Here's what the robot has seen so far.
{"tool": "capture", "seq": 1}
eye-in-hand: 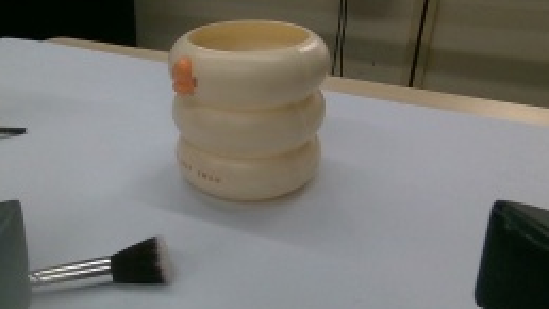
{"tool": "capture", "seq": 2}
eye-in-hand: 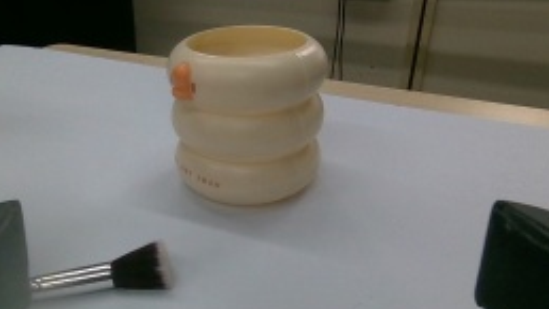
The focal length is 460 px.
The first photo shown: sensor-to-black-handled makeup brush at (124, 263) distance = 24cm
